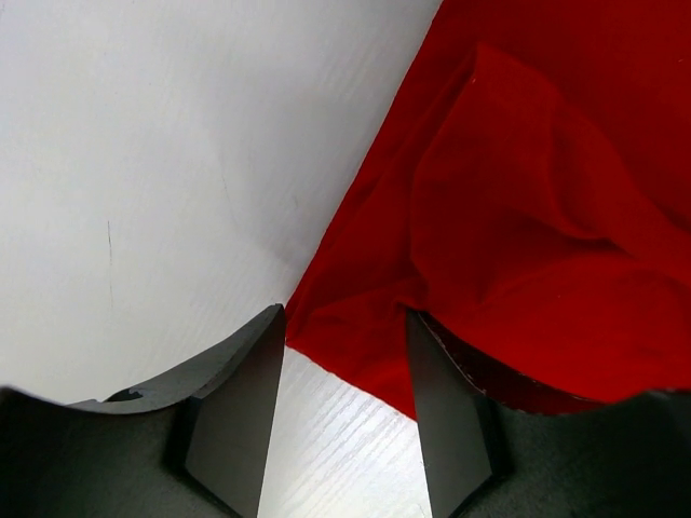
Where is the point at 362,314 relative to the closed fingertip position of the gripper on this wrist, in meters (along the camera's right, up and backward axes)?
(0.010, 0.001, -0.004)

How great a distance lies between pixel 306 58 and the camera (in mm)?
134

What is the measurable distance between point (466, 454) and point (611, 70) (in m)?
0.104

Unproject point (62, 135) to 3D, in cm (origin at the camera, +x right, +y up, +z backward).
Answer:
(-11.7, 5.7, -17.6)

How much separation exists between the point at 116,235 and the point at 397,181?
13.1cm

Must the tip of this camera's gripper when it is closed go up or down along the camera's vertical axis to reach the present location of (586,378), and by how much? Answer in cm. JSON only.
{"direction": "down", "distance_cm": 2.1}

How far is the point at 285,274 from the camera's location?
0.169m

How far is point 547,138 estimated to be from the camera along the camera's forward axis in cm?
11.5

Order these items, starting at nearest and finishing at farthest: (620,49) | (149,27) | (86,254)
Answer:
(620,49) → (149,27) → (86,254)

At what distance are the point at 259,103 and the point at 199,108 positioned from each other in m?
0.024

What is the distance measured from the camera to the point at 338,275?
152 mm

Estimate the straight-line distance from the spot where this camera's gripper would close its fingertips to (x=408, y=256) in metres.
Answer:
0.034

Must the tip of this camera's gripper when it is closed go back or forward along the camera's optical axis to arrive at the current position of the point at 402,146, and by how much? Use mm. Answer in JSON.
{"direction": "back", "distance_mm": 20}

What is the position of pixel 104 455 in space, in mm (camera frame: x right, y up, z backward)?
(-26, -21, -47)

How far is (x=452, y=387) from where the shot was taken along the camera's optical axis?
0.082m

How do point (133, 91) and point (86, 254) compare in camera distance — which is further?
point (86, 254)

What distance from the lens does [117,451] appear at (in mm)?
49

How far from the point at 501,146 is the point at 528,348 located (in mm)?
71

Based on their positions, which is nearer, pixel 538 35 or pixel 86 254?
pixel 538 35

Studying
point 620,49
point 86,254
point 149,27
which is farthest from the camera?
point 86,254

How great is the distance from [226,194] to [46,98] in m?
0.087

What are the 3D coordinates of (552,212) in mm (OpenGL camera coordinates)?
(62, 17, -121)

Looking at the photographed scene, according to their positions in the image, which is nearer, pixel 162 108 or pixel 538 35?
pixel 538 35

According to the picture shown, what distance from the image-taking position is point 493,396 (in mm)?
70

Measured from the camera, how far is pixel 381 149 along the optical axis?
134 mm

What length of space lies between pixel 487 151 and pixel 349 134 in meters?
0.045

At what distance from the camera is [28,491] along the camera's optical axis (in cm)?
3.7
